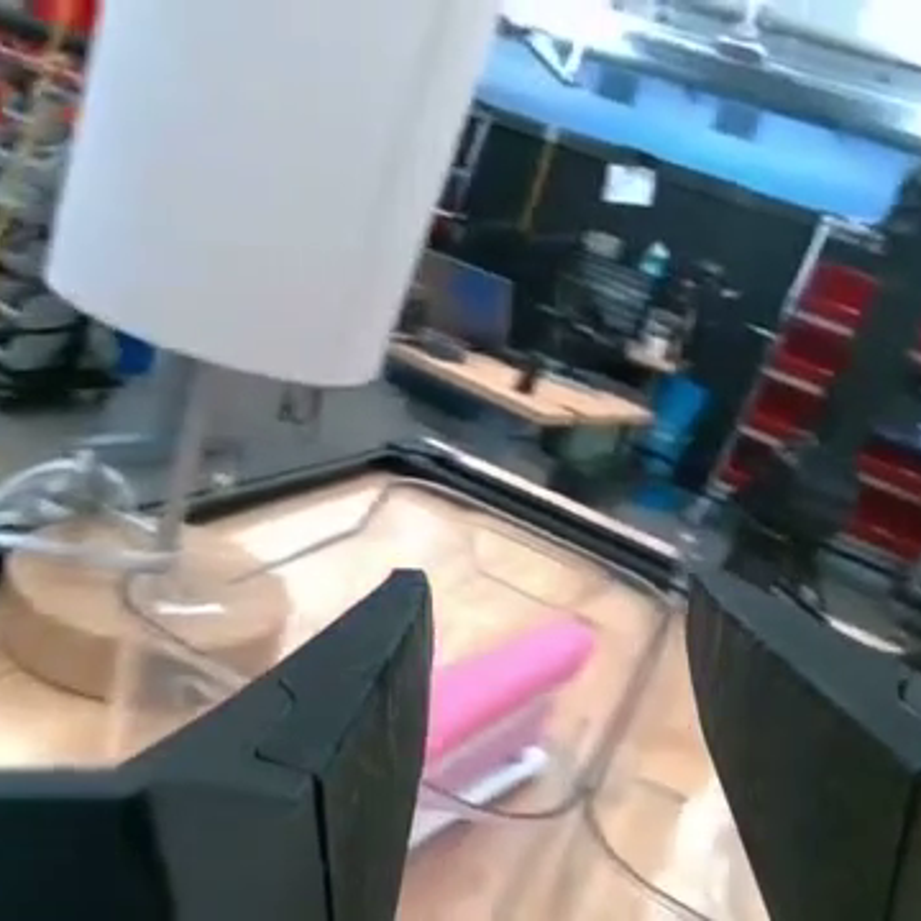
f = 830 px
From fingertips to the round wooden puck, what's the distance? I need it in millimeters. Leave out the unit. 341
